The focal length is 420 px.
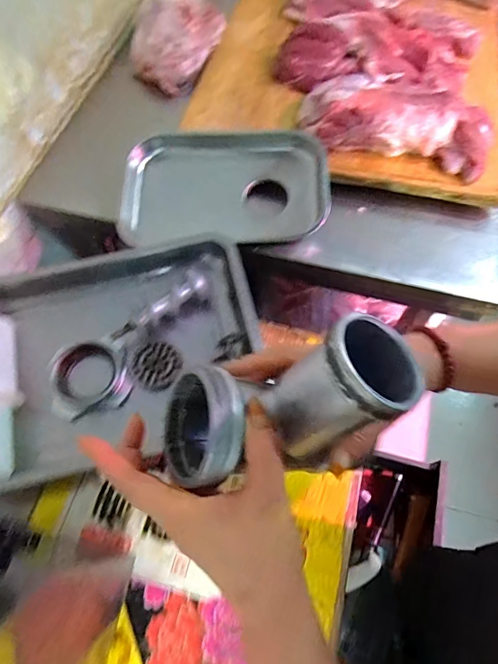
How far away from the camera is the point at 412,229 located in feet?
2.170

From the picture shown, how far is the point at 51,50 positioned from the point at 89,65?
0.284 feet

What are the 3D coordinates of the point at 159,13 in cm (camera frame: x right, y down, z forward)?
(-17.0, -60.4, 79.9)

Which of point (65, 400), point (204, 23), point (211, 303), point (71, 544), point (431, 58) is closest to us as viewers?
point (71, 544)

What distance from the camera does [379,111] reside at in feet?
2.101

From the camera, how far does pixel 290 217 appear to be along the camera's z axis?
0.687 meters

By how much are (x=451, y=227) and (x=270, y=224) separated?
28.4cm

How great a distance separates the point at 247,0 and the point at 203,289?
0.649m

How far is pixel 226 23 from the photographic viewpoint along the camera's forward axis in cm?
84.9

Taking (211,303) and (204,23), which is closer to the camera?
(211,303)

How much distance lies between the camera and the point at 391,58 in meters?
0.717

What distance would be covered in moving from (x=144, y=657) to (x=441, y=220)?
27.54 inches

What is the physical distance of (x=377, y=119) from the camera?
0.640m

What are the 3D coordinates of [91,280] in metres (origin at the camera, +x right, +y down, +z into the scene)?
(-0.232, -0.075, 0.621)

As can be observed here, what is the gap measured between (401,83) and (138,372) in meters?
0.630

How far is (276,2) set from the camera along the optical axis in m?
0.826

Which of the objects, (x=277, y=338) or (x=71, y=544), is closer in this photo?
(x=71, y=544)

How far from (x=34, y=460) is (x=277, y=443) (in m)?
0.390

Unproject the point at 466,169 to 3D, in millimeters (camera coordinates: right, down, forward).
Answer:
(324, -242, 629)

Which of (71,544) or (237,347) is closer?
(71,544)

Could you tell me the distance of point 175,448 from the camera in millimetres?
316

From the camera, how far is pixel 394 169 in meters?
0.666

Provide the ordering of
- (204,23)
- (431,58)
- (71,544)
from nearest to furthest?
(71,544)
(431,58)
(204,23)
